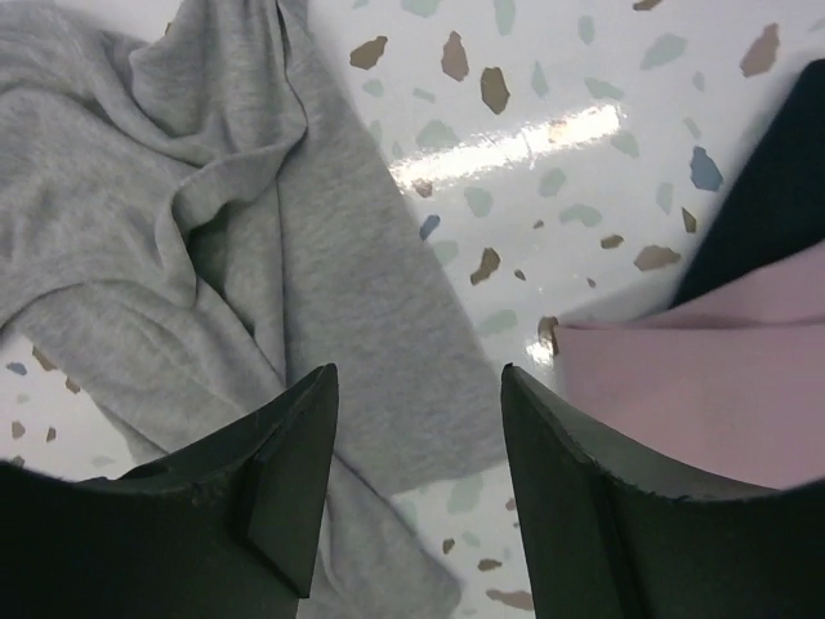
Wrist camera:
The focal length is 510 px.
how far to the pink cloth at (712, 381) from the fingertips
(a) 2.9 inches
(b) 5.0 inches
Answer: (b)
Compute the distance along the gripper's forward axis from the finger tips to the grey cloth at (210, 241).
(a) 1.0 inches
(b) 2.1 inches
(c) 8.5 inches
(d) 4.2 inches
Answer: (d)
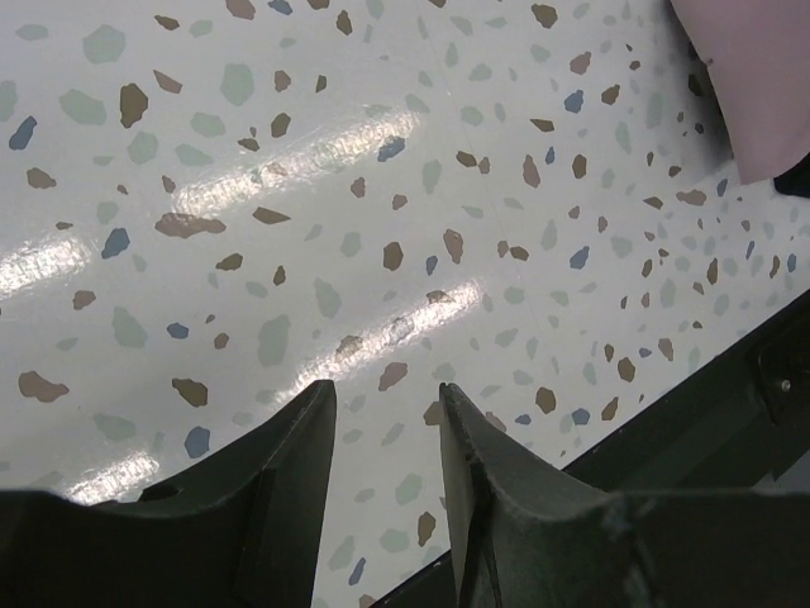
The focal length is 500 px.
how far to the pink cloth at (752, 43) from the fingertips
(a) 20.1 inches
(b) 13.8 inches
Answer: (b)
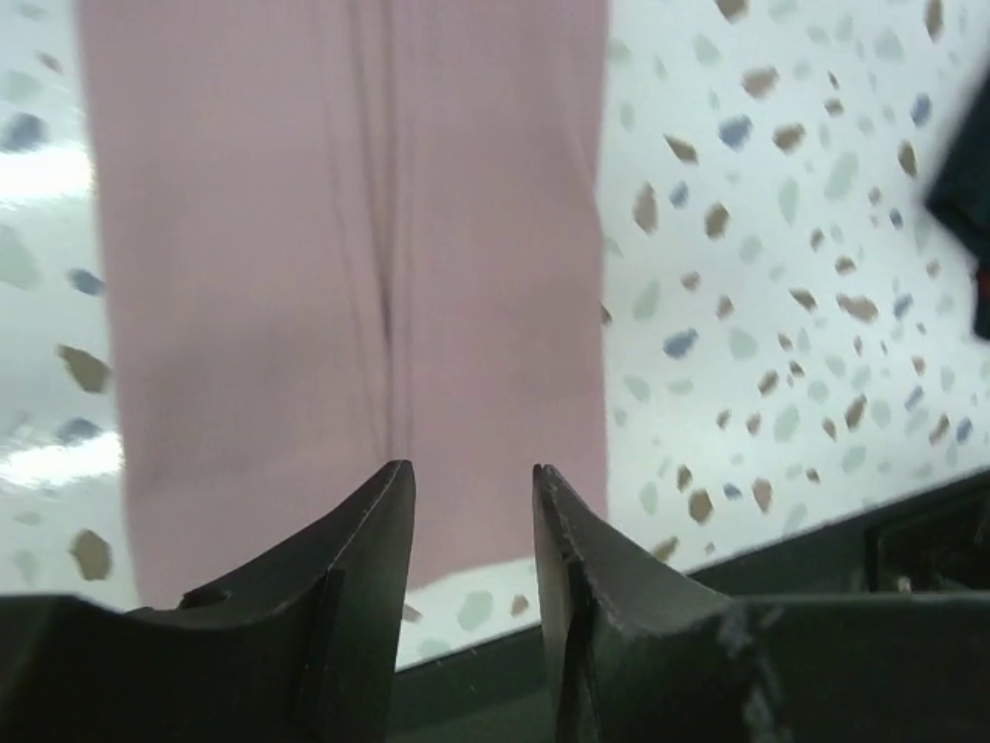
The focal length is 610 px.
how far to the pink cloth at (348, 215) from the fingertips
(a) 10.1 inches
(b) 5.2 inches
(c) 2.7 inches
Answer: (b)
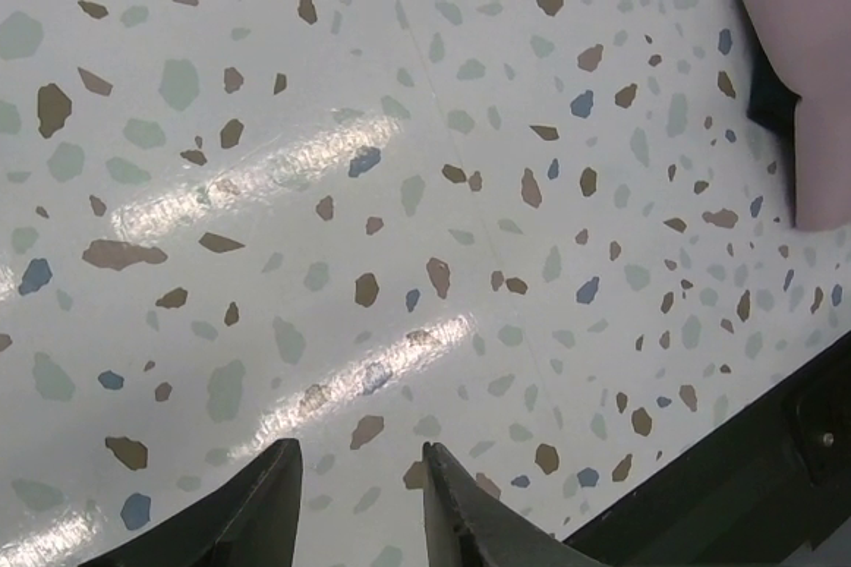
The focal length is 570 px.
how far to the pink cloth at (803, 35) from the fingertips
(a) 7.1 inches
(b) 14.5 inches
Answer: (b)
